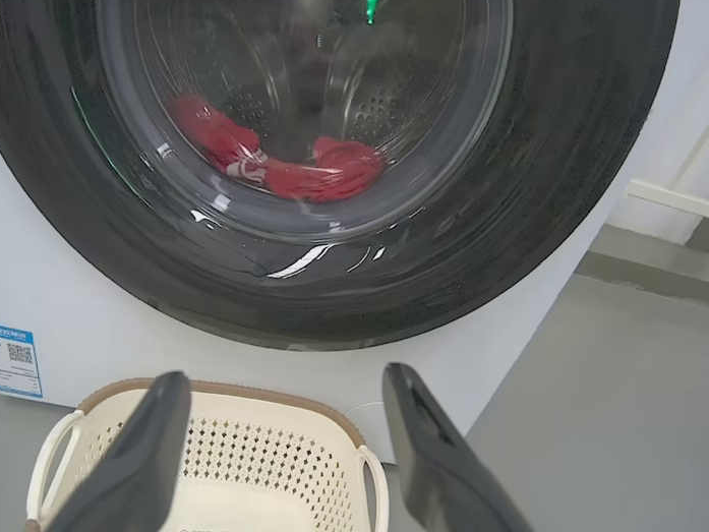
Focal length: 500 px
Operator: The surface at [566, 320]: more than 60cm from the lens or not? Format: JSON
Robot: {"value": true}
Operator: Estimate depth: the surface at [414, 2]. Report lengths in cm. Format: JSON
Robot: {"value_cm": 40.7}
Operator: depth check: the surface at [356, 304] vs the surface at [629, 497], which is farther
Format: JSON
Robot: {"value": "surface at [629, 497]"}
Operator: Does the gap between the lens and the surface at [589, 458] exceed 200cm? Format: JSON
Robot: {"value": false}
